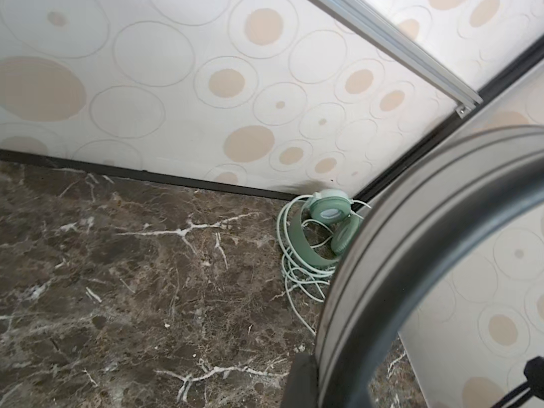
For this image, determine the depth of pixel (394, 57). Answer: around 58.4 cm
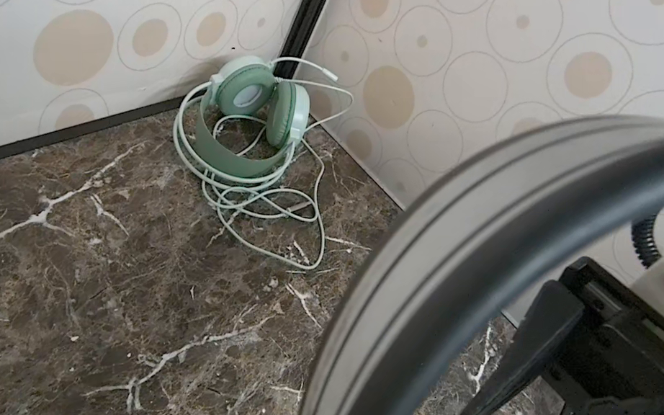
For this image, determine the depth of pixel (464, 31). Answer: around 75.5 cm
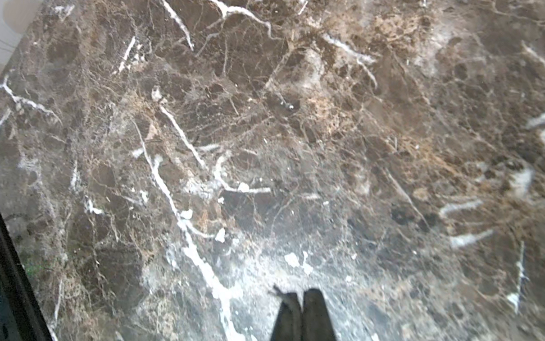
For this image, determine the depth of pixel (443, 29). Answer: around 18.4 cm
